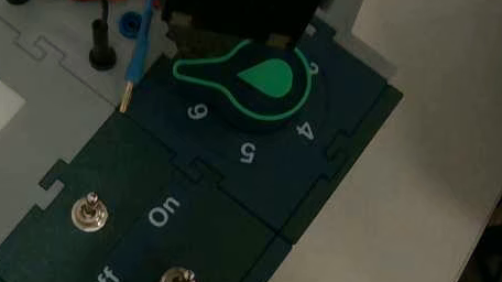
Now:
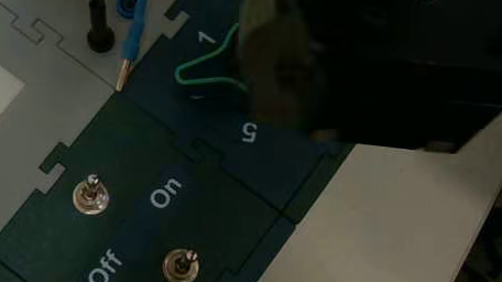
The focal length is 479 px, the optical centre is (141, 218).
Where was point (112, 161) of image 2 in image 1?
[111, 179]
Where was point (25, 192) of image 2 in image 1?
[25, 208]
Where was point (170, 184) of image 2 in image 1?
[168, 203]
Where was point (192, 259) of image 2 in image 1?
[189, 278]
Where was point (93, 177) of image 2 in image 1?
[92, 195]
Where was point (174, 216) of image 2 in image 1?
[172, 235]
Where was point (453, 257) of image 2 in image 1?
[446, 277]
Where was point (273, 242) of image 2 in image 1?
[269, 263]
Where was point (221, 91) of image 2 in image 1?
[221, 112]
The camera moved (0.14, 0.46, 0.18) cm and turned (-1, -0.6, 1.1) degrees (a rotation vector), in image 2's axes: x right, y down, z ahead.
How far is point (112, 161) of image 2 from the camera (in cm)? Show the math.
Match in image 1: (111, 179)
Lens distortion: small
Corrected for the turn = (111, 179) rotated by (1, 0.6, -1.1) degrees = (115, 171)
Parallax in y = 171 - 161 = 10 px
Pixels from centre = 171 - 218 = -47 px
Depth = (focal length · move down - pixels from centre · move ahead) / parallax = (479 · 0.46 - (-47) · 0.18) / 10 = (220.34 - (-8.46)) / 10 = 228.8 / 10 = 22.9 cm
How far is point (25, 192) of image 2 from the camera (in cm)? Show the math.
Match in image 1: (25, 208)
Lens distortion: small
Corrected for the turn = (25, 208) rotated by (1, 0.6, -1.1) degrees = (30, 202)
Parallax in y = 202 - 192 = 10 px
Pixels from centre = 202 - 218 = -16 px
Depth = (focal length · move down - pixels from centre · move ahead) / parallax = (479 · 0.46 - (-16) · 0.18) / 10 = (220.34 - (-2.88)) / 10 = 223.22 / 10 = 22.3 cm
